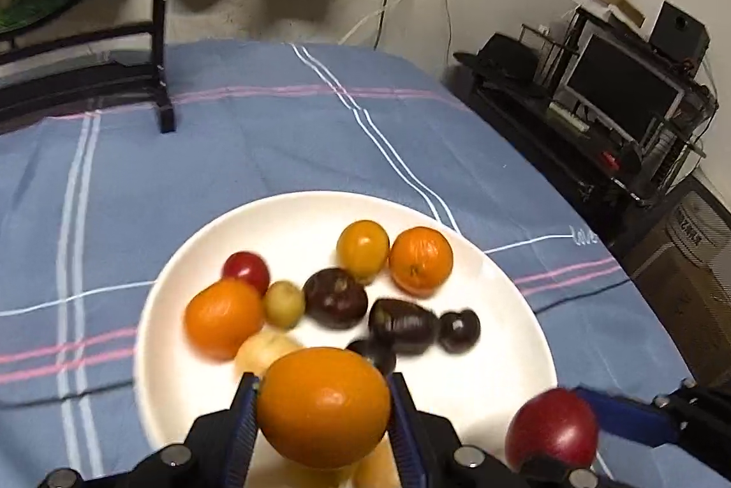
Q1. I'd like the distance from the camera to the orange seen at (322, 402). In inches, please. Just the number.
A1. 3.9

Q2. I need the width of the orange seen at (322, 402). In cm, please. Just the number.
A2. 3.7

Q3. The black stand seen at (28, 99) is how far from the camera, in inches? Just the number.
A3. 12.3

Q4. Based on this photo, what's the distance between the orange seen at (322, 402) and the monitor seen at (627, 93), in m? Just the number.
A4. 1.507

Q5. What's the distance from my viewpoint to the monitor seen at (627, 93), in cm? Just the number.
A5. 92.3

